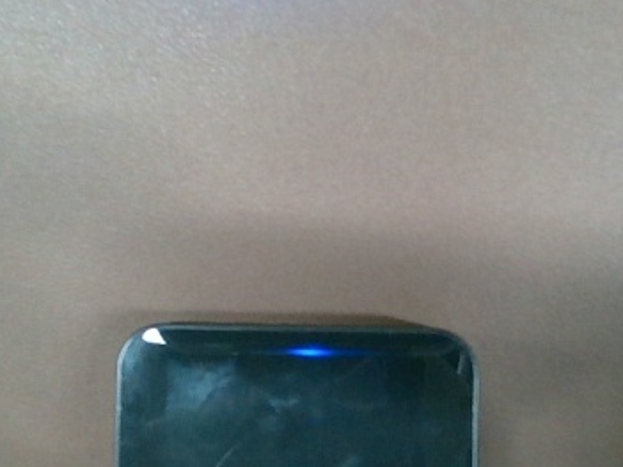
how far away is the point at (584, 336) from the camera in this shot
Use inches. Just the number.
5.9
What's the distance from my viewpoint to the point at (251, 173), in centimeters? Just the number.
14.8
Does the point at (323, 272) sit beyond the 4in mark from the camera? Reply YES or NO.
YES
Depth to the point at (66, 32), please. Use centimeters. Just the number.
14.6
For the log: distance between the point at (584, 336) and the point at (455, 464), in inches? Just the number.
1.6
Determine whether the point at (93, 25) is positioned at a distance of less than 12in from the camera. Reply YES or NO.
YES
